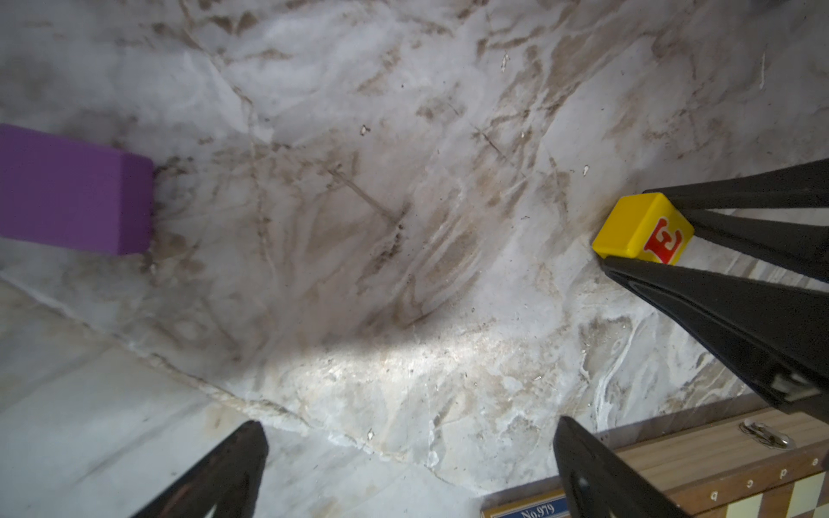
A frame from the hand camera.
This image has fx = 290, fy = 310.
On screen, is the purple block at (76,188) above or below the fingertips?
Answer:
In the 2D image, the purple block at (76,188) is above the fingertips.
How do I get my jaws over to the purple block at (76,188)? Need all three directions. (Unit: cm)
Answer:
Head 9.6 cm to the left, 7.0 cm up and 2.3 cm forward.
